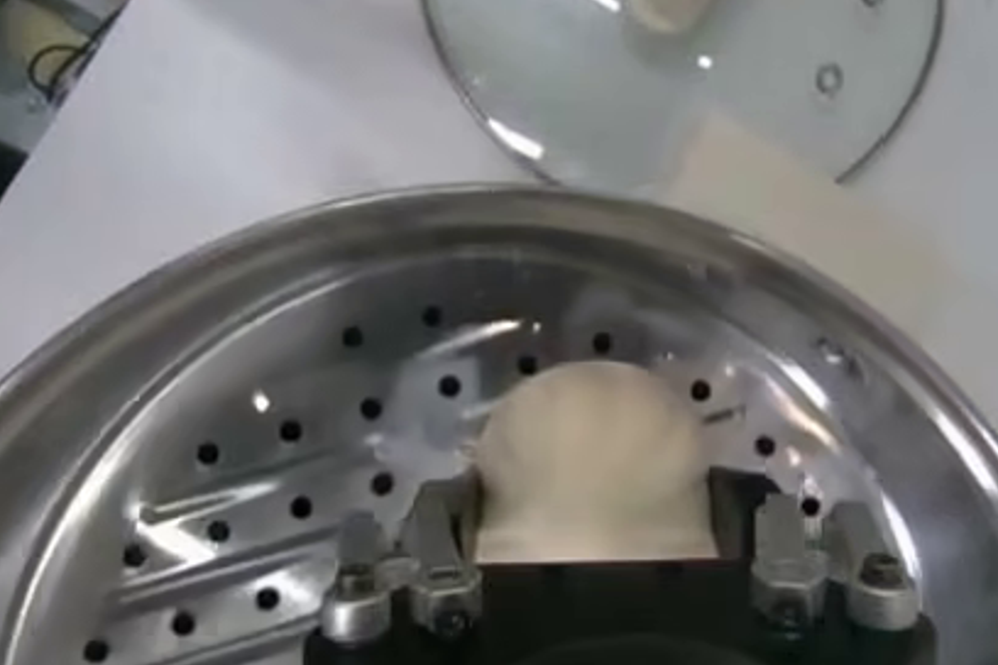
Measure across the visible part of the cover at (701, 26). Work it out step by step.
Real span ≈ 27.7 cm
Endpoints: (429, 26), (940, 26)
Apparent span = 940 - 429 = 511 px
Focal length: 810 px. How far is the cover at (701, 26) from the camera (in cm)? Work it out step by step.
Depth = focal length * real span / apparent span = 810 * 27.7 / 511 = 43.9 cm
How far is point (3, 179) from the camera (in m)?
0.823
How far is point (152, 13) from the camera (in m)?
0.396
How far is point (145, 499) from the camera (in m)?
0.261
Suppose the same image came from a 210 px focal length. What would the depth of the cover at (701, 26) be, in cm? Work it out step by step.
Depth = focal length * real span / apparent span = 210 * 27.7 / 511 = 11.4 cm
